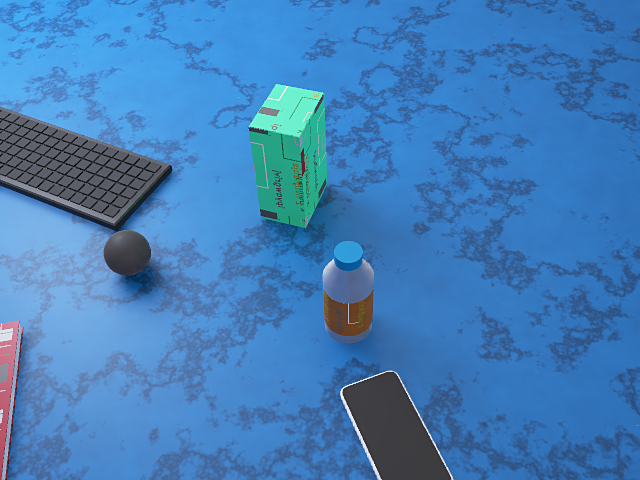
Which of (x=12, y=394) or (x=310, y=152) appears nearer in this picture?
(x=12, y=394)

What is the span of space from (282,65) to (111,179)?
0.367 meters

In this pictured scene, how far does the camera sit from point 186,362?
78.1 cm

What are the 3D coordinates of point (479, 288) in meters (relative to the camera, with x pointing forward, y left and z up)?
(0.838, -0.194, -0.059)

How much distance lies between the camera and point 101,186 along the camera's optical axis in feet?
3.125

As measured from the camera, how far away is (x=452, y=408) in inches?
28.88

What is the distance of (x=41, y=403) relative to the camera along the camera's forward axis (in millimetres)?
753

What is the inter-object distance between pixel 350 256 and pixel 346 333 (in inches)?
4.37

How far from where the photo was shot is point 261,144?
82.4cm

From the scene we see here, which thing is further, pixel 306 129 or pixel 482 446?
pixel 306 129

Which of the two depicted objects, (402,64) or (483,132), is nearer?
(483,132)

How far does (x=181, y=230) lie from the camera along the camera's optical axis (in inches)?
36.08

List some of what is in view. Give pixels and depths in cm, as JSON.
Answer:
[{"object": "bottle", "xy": [348, 294], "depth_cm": 72.4}, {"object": "keyboard", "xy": [75, 170], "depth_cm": 97.6}]

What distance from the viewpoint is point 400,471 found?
2.235 feet

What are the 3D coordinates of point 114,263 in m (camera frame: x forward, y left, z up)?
(0.831, 0.248, -0.028)

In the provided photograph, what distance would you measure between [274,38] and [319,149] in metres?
0.413

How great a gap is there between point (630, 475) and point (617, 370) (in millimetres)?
120

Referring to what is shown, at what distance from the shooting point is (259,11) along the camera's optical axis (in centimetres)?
127.5
